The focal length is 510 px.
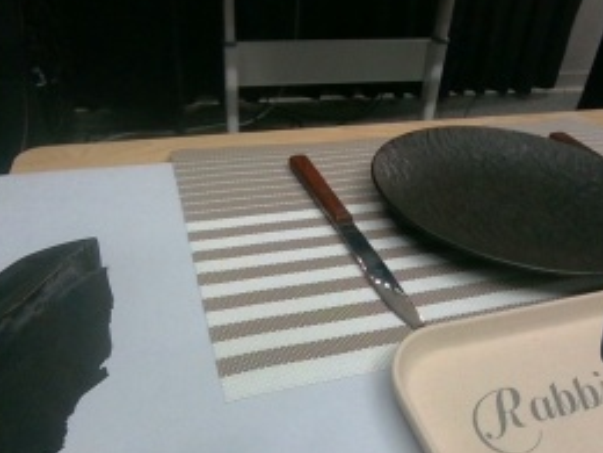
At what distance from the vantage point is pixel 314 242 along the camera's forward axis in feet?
1.076

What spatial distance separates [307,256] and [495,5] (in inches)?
93.55

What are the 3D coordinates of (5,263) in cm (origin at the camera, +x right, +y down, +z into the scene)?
(-17.6, 2.2, 30.0)

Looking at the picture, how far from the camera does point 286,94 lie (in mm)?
2250

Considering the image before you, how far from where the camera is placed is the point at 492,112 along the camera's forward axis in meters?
2.342

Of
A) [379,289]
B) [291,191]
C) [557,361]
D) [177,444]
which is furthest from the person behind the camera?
[291,191]

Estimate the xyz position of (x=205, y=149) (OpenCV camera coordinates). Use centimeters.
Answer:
(-8.5, -6.7, 45.0)

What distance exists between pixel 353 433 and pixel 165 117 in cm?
166.2

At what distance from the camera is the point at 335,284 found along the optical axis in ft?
0.966

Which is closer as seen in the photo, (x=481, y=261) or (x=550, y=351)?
(x=550, y=351)

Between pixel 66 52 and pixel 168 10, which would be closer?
pixel 168 10

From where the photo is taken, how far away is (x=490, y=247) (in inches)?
12.36

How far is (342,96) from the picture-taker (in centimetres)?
235.1

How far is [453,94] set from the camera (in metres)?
2.471

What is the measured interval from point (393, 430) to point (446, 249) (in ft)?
0.476

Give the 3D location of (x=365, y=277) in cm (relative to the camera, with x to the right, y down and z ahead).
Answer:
(3.8, 3.1, 30.1)

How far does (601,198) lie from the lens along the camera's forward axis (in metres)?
0.373

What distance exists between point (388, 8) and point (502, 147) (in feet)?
5.841

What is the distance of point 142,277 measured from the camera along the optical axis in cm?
29.3

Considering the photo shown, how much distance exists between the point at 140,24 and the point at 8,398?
1.721m

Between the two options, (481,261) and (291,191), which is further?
(291,191)

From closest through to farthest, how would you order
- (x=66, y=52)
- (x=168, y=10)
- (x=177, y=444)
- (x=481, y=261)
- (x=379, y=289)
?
(x=177, y=444) → (x=379, y=289) → (x=481, y=261) → (x=168, y=10) → (x=66, y=52)

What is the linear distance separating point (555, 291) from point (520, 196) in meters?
0.104
